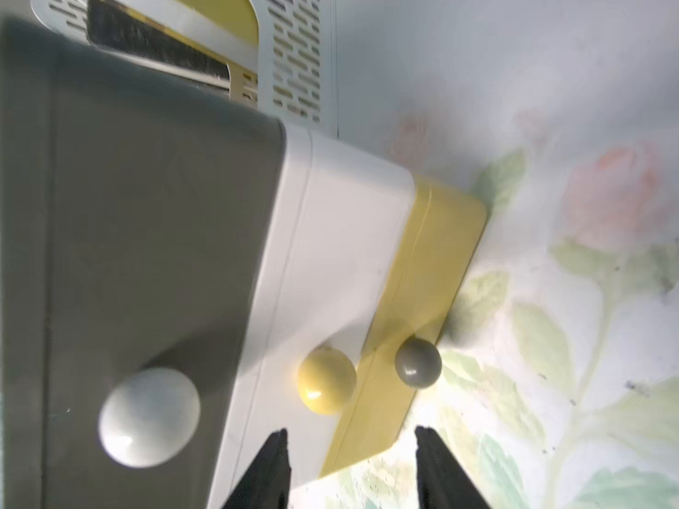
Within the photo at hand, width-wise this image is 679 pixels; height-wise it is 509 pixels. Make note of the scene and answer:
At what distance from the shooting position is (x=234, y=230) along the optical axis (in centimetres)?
11.3

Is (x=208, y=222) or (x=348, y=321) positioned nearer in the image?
(x=208, y=222)

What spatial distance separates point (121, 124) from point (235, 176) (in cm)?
3.3

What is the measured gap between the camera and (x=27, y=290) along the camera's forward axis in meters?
0.087

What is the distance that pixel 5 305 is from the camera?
0.085m

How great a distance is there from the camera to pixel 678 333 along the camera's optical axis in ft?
0.432

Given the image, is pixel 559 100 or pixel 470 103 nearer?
pixel 559 100

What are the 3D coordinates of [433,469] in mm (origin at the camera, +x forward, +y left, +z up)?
(74, -23, -49)

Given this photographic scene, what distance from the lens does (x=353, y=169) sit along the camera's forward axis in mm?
132

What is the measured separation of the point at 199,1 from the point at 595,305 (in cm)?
34.9

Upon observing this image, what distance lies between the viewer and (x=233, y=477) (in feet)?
0.511

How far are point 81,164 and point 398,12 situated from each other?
296 mm

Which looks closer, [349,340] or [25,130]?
[25,130]

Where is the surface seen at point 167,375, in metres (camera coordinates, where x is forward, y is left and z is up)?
(0.110, 0.061, -0.040)

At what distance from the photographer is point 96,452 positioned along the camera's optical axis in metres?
0.112

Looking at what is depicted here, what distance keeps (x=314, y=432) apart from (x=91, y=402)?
11.3 cm

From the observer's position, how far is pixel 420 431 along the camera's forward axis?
9.5cm
